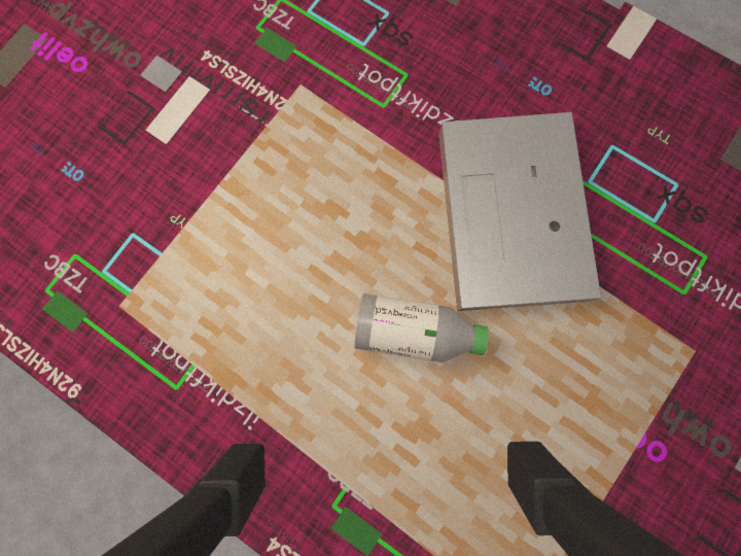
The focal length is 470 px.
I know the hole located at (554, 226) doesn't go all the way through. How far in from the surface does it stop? 1.9 centimeters.
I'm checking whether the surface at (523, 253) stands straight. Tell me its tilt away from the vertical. 90 degrees.
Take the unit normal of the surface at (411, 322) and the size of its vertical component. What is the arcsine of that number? 82 degrees.
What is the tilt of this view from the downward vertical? 10 degrees.
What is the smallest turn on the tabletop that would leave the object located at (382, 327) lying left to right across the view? 9 degrees.
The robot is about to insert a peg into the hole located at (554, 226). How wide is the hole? 1.2 centimeters.
